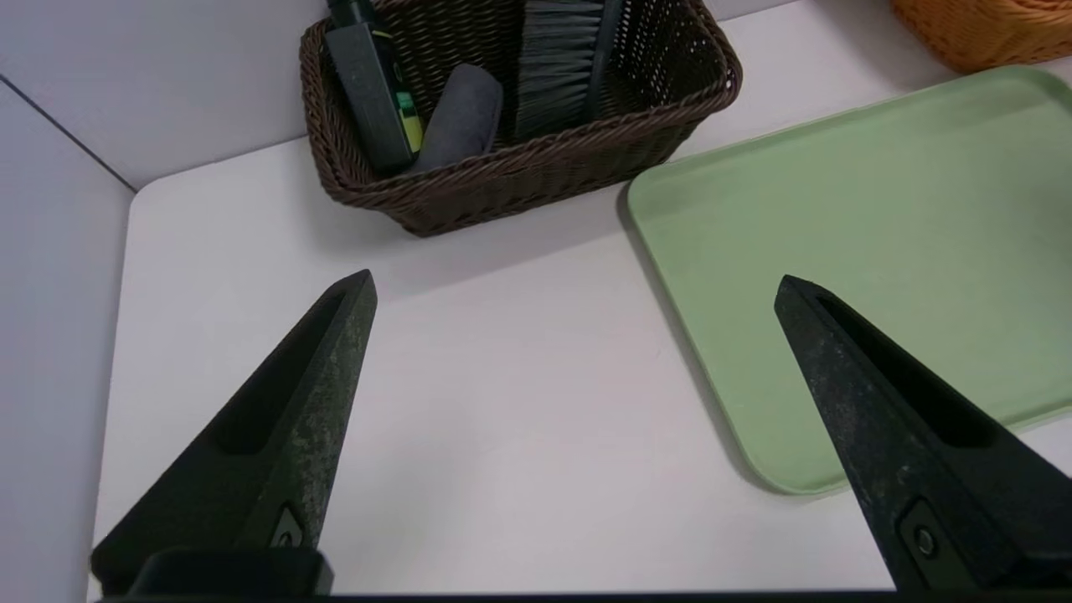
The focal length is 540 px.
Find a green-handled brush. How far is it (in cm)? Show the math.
Location: (571, 26)
Opposite edges: (519, 64), (603, 73)
Apparent size = √((603 − 519)² + (73 − 64)²) = 84 px
True size ≈ 6.8 cm
Depth = focal length × true size / apparent size = 540 × 6.8 / 84 = 43.7 cm
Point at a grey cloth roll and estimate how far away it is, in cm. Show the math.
Location: (459, 132)
Opposite edges: (432, 115), (492, 141)
Apparent size = √((492 − 432)² + (141 − 115)²) = 65 px
True size ≈ 5.1 cm
Depth = focal length × true size / apparent size = 540 × 5.1 / 65 = 42.4 cm
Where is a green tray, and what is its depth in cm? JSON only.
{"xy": [899, 202], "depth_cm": 41.6}
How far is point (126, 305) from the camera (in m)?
0.456
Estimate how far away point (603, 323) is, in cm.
39.8
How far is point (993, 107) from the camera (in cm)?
45.0
